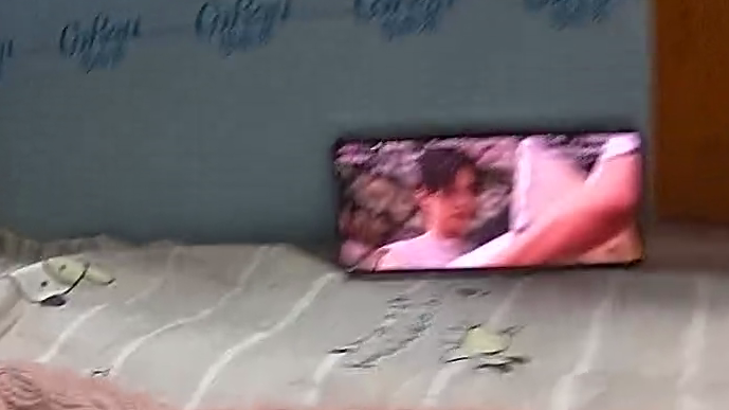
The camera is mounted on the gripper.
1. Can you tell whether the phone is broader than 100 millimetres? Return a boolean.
False
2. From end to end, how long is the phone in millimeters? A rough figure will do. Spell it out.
One hundred fifty-nine millimetres.
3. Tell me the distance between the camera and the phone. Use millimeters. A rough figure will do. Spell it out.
Three hundred ninety-three millimetres.
